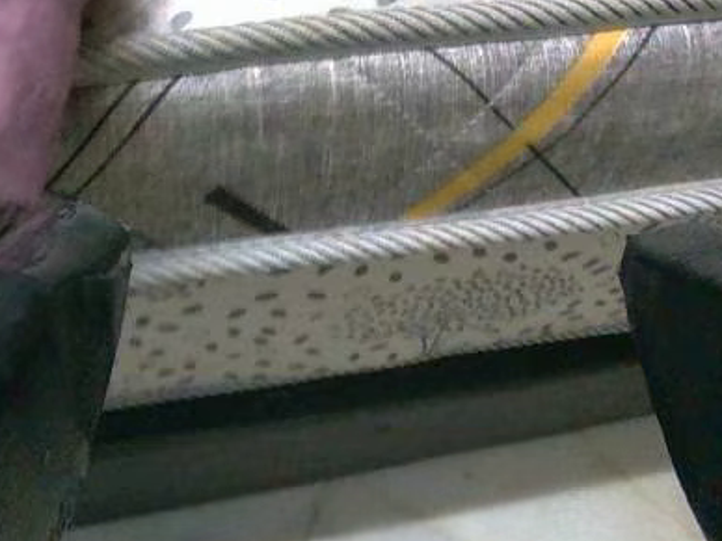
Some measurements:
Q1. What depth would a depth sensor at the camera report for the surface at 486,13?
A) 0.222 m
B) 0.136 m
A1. A

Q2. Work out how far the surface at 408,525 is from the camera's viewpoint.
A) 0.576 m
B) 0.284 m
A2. A

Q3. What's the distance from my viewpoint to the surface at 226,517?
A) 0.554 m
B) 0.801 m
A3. A

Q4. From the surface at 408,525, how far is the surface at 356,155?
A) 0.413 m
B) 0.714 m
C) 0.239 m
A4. A

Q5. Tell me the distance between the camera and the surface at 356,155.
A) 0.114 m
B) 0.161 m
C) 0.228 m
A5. C

